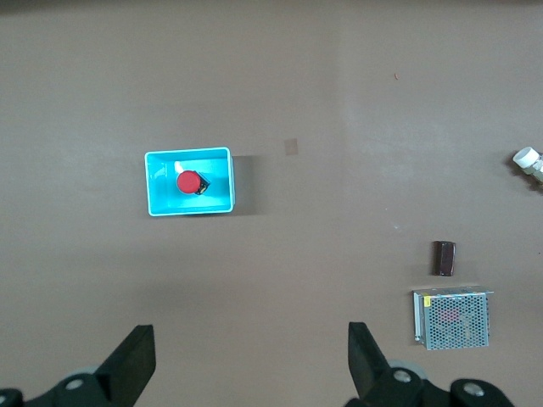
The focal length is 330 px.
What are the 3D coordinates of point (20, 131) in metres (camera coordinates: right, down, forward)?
(-0.487, -0.145, 0.627)

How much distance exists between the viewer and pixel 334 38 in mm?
595

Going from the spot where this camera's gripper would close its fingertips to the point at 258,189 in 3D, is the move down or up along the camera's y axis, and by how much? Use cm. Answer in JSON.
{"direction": "up", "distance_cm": 9.5}

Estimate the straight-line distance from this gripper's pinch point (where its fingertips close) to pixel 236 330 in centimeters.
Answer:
50.2

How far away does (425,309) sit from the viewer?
582mm

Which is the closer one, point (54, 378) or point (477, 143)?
point (477, 143)

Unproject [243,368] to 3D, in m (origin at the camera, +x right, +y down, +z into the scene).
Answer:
(-0.060, 0.313, 0.634)

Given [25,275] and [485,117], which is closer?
[485,117]

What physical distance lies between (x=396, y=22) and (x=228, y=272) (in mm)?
554

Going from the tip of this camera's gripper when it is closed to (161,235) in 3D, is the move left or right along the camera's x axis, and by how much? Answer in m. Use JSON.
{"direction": "left", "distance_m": 0.204}

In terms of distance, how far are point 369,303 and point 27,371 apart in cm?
68.8

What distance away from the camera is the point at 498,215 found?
0.600 metres

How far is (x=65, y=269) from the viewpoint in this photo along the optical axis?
637 millimetres

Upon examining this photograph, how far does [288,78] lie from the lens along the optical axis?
0.603m

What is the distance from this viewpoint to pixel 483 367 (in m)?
0.616

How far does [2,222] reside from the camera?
0.637 metres

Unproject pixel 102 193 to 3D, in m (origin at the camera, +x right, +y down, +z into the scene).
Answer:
(-0.330, -0.026, 0.627)

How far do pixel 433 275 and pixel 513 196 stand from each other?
0.670 ft

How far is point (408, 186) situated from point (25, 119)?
2.415 feet

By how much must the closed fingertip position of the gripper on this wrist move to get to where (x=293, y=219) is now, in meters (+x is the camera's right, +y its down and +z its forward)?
(0.047, -0.040, 0.451)

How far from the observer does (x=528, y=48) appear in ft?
1.914

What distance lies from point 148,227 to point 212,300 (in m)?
0.185

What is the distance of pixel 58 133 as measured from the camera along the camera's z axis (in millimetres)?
624

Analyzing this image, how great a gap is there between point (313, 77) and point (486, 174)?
1.192 feet
